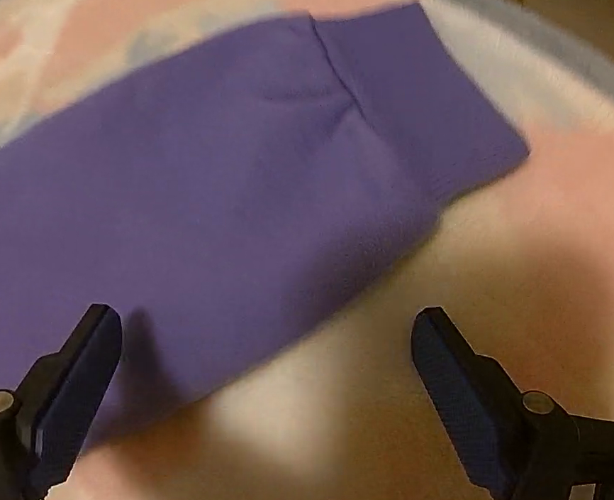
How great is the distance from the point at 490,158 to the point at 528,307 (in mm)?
50

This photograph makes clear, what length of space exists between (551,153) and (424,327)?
0.08 m

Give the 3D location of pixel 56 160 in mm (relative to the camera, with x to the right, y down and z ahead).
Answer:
(-103, -35, 156)

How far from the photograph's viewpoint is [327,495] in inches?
4.39

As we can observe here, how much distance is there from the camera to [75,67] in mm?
187

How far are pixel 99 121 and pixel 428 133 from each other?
0.13m

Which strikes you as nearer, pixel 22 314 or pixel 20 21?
pixel 22 314

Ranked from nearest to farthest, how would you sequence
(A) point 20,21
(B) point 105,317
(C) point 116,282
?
(B) point 105,317, (C) point 116,282, (A) point 20,21

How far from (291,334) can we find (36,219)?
10.9cm

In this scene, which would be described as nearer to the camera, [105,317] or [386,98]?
[105,317]

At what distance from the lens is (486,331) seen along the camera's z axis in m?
0.12

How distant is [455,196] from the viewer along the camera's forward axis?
13.5cm

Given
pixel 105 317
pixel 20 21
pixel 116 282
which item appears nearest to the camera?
pixel 105 317

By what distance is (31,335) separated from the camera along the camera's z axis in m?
0.13

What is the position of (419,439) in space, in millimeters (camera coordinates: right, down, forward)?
(33, 55, 114)

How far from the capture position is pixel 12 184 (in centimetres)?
15.3

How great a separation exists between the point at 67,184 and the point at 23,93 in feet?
0.31

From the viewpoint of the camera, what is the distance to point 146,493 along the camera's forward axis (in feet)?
0.38

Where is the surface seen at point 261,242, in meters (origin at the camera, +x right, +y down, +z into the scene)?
(-0.014, -0.002, 0.136)

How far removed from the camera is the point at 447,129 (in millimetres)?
142

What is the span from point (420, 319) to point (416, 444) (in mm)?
38

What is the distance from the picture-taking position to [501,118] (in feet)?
0.46
